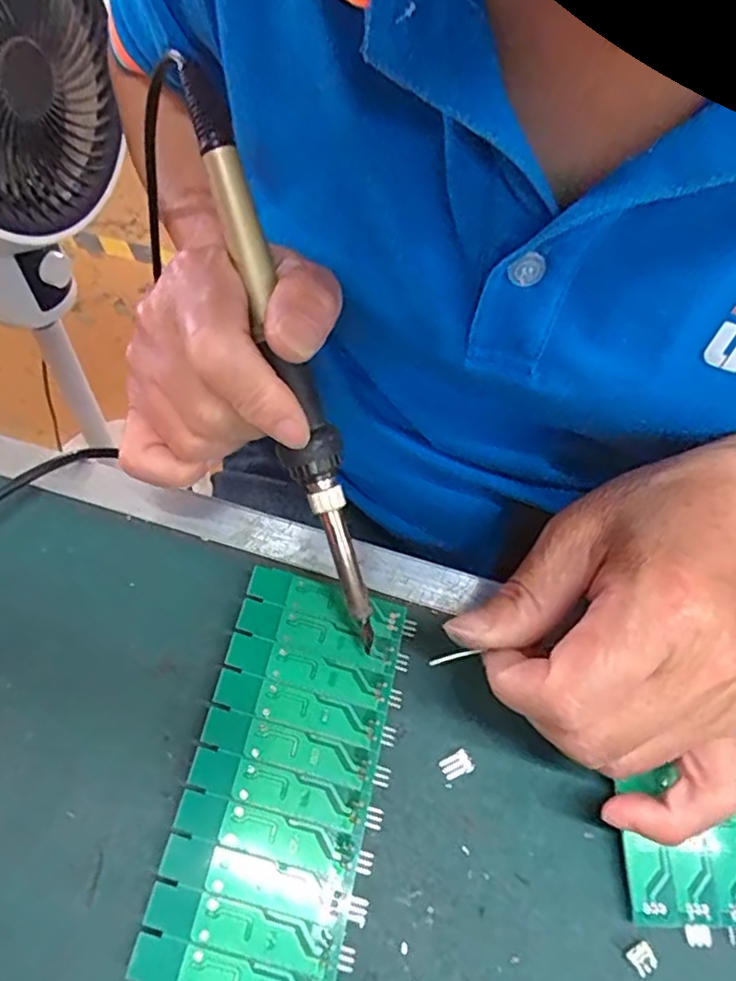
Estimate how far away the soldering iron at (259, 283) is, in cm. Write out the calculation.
Edges: (176, 52), (372, 638)
Actual size across the view ≈ 21.7 cm
Size in the image = √((372 − 176)² + (638 − 52)²) = 618 px
Focal length ≈ 650 px
Depth = focal length × actual size ÷ size in the image = 650 × 21.7 ÷ 618 = 22.8 cm
